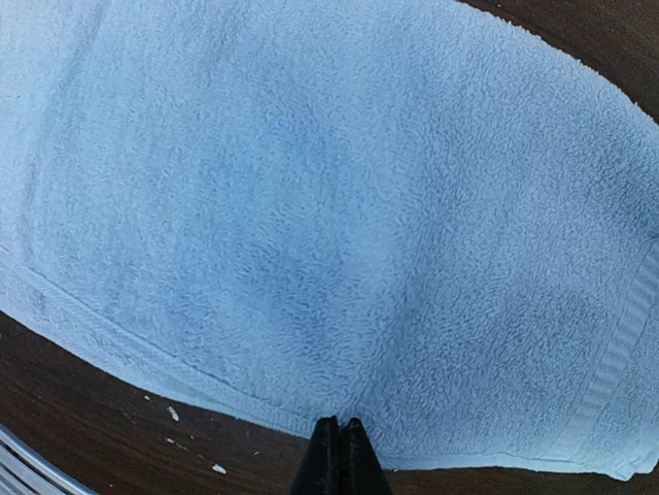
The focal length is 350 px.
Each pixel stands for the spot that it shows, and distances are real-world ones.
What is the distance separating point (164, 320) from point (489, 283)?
11.9 cm

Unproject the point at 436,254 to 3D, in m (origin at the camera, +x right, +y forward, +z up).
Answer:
(0.033, 0.112, -0.003)

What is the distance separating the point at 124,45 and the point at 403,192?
0.414 ft

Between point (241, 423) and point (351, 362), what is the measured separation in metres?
0.054

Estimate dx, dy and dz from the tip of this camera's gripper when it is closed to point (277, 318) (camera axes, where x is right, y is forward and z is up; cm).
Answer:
(-2.1, 2.4, 3.0)

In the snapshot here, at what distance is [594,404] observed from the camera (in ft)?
0.378

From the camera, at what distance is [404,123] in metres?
0.109

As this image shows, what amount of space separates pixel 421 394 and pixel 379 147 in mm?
87

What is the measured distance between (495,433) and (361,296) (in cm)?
8.3

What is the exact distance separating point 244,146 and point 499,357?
0.117 meters

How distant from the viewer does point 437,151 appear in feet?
0.357

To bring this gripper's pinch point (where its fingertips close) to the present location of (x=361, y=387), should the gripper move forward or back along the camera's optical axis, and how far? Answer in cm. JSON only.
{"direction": "forward", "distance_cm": 2.4}

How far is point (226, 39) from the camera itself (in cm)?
10.8

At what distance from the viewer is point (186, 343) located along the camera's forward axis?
4.70 inches

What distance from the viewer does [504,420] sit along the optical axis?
0.117 metres

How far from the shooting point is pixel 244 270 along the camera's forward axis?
0.116 m

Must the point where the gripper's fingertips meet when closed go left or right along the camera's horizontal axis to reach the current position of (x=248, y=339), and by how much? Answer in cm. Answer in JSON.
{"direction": "left", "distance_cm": 3.2}

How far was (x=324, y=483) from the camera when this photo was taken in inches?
2.44

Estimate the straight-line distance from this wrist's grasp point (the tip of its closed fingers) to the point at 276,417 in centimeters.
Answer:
4.0

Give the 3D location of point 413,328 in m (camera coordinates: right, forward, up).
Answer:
(0.027, 0.114, -0.028)

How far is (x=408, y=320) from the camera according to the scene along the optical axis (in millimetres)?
113

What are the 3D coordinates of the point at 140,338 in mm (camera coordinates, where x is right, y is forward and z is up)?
(-77, 120, -37)
